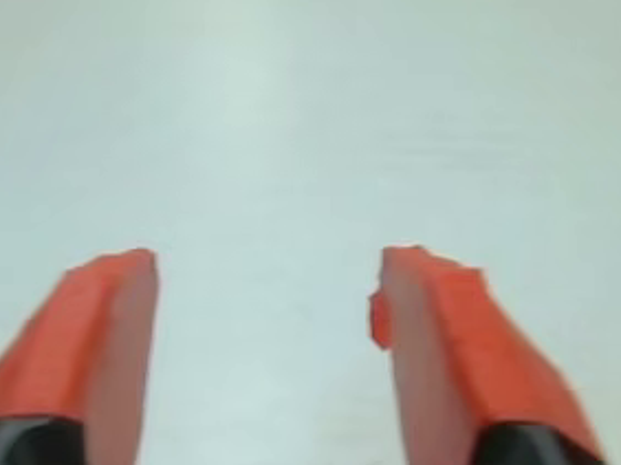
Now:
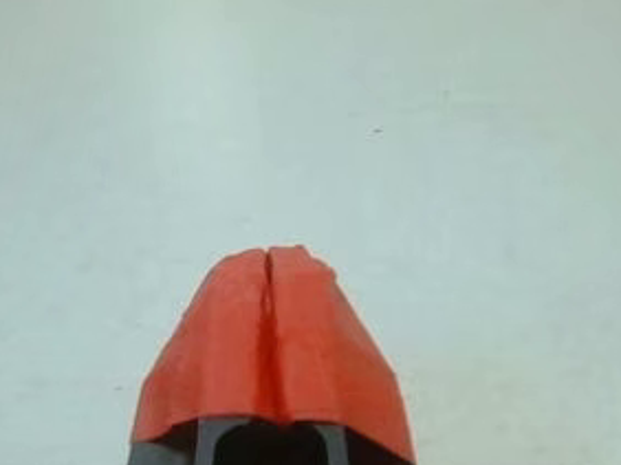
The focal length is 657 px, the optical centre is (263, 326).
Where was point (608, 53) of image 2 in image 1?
[619, 115]
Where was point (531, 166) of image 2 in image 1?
[525, 218]
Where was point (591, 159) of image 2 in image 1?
[582, 218]
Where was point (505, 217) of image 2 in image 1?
[491, 265]
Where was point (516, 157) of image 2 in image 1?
[512, 208]
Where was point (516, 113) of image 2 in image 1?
[520, 164]
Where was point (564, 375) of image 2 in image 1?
hidden
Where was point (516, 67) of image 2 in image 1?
[529, 118]
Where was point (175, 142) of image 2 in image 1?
[195, 154]
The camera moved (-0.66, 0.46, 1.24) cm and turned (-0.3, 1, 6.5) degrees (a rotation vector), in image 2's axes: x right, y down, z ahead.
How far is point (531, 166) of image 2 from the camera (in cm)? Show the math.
In image 1: (525, 218)
Lens distortion: small
Corrected for the turn = (525, 218) rotated by (0.3, -1, -6.5) degrees = (498, 187)
Parallax in x = 498 - 531 = -33 px
Pixels from centre = 498 - 263 = 235 px
Depth = (focal length * move right - pixels from centre * move ahead) / parallax = (657 * (-0.66) - 235 * 1.24) / (-33) = (-433.62 - 291.4) / (-33) = -725.02 / (-33) = 22.0 cm
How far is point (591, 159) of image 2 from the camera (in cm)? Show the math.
In image 1: (582, 218)
Lens distortion: small
Corrected for the turn = (582, 218) rotated by (0.3, -1, -6.5) degrees = (554, 181)
Parallax in x = 554 - 591 = -37 px
Pixels from centre = 554 - 263 = 291 px
Depth = (focal length * move right - pixels from centre * move ahead) / parallax = (657 * (-0.66) - 291 * 1.24) / (-37) = (-433.62 - 360.84) / (-37) = -794.46 / (-37) = 21.5 cm
